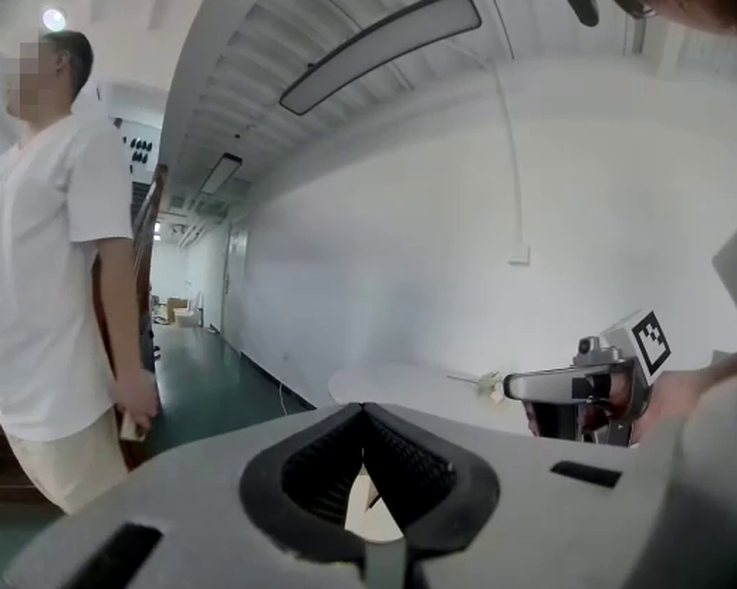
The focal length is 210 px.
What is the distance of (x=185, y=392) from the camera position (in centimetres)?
159.6

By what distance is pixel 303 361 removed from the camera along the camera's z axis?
1.781 meters

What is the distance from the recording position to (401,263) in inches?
48.52

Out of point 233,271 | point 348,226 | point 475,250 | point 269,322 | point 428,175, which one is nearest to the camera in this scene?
point 475,250

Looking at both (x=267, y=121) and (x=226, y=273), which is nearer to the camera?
(x=267, y=121)

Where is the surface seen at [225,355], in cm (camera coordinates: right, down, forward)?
(-210.9, 89.8, 271.2)

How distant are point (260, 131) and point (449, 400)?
2.659 metres

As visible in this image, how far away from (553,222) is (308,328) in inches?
68.80

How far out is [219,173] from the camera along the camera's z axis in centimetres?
193.5

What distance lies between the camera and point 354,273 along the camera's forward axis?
1.451 meters

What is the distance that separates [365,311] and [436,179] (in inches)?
35.57

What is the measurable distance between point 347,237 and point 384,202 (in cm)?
36.6

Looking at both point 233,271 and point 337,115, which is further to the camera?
point 233,271

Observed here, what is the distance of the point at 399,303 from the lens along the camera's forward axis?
122.5cm

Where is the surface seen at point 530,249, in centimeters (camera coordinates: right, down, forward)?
(71.9, -20.4, 82.2)

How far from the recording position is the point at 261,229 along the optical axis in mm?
2455

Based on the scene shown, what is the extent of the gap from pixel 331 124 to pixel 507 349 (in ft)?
7.281

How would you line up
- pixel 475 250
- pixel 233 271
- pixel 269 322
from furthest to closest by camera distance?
pixel 233 271, pixel 269 322, pixel 475 250

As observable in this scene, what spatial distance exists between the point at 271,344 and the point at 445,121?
96.70 inches

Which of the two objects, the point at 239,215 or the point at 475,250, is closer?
the point at 475,250

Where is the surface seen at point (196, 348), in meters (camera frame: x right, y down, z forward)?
(-2.754, 0.860, 2.800)

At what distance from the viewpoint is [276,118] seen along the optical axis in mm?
1560

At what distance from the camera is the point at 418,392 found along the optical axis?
77.9 cm
